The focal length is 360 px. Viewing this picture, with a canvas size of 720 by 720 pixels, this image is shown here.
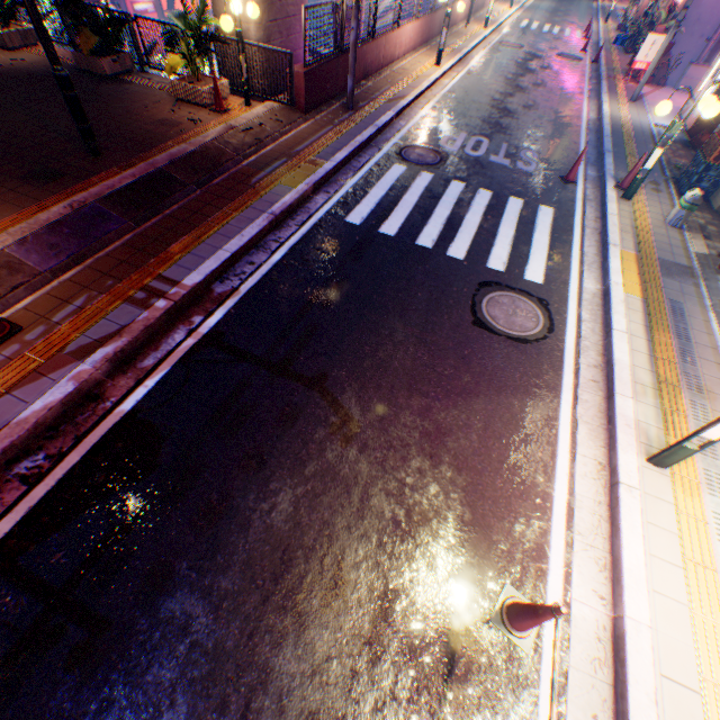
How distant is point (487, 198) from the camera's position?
8648mm

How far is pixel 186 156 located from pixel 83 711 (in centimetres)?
863

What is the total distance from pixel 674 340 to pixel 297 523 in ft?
21.0

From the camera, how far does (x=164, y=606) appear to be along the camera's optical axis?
3225 mm

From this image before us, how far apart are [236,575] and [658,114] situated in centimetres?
1105

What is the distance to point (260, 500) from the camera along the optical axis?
3869mm

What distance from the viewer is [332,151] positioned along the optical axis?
8961 millimetres

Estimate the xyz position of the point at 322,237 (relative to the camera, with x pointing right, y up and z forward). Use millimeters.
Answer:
(-731, 2368, 6984)

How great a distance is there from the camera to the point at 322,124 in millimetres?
9984

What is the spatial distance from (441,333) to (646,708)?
173 inches

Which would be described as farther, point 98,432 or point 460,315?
point 460,315

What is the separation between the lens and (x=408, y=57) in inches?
608

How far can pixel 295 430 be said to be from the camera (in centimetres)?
441

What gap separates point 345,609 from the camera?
3342mm

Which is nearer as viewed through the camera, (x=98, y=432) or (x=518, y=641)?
(x=518, y=641)

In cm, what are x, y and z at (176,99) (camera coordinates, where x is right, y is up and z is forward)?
(-491, 695, 961)

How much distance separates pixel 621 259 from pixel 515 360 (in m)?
3.83

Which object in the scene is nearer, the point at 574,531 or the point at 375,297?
the point at 574,531

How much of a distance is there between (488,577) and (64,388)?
514cm

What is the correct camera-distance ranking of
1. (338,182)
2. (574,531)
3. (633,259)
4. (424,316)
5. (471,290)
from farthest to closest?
1. (338,182)
2. (633,259)
3. (471,290)
4. (424,316)
5. (574,531)

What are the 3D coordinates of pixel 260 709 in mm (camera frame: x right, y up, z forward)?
(-796, -2793, 2879)

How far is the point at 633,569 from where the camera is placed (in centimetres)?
360

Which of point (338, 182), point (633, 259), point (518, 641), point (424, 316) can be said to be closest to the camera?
point (518, 641)
